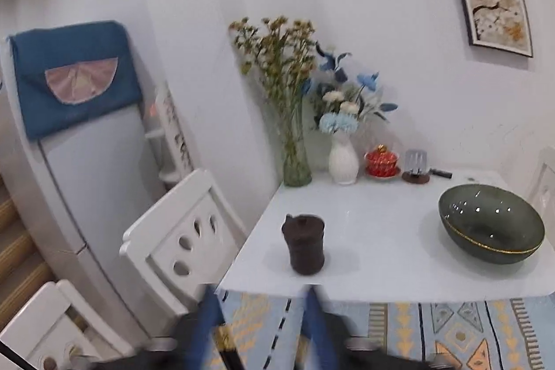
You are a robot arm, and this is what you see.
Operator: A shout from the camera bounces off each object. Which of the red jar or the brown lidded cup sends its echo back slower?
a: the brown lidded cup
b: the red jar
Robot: b
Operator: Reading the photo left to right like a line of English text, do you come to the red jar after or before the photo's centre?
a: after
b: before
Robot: a
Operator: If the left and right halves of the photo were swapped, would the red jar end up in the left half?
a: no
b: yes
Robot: b
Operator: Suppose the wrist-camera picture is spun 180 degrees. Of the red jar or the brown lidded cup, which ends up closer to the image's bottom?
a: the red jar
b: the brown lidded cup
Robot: a
